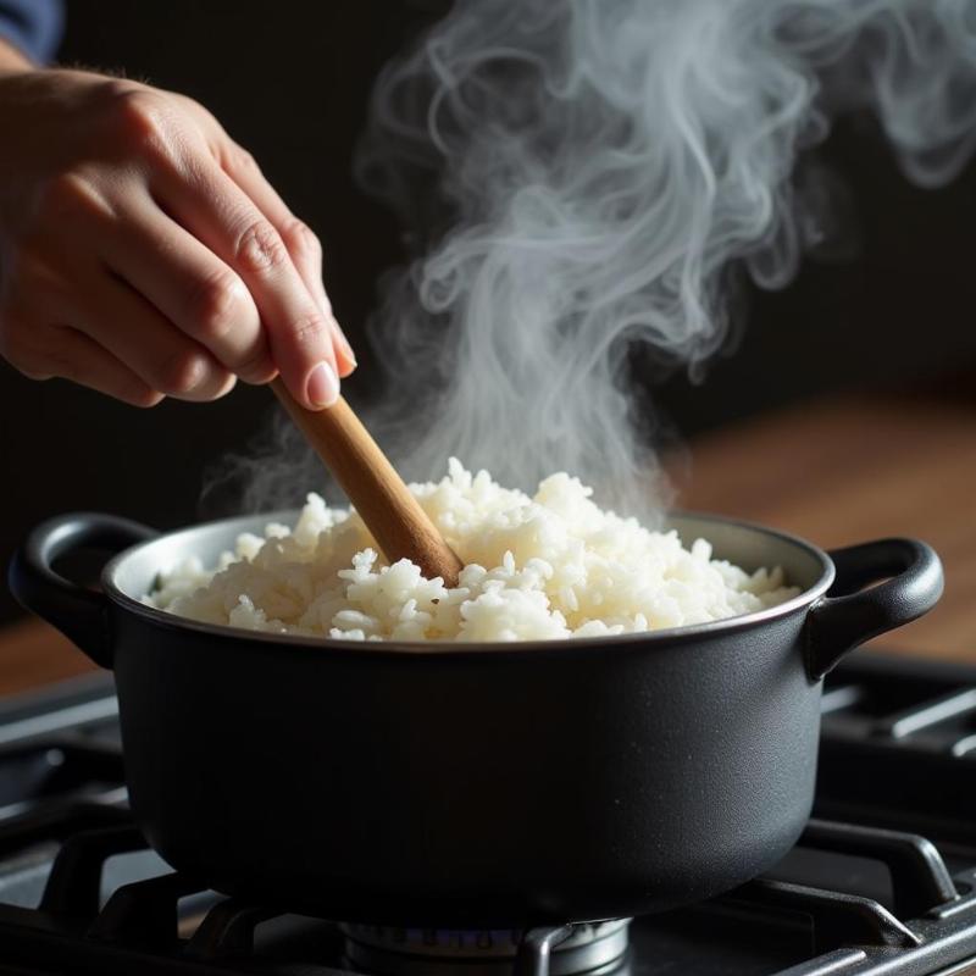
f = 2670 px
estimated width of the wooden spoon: 0.6 inches
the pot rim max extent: 8.0 inches
